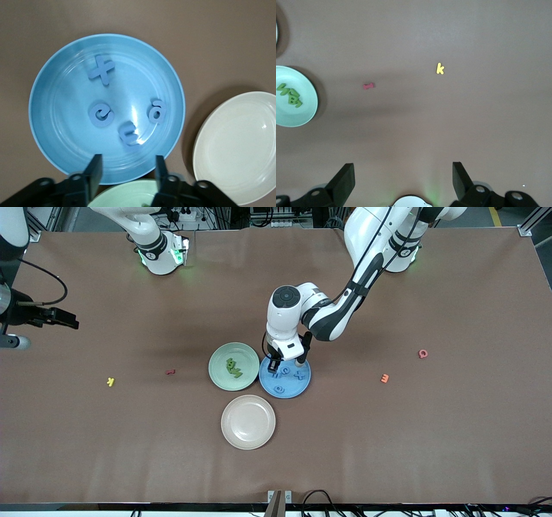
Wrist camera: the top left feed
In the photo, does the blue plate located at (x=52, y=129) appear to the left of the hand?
yes

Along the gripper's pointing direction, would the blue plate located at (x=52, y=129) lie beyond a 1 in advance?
yes

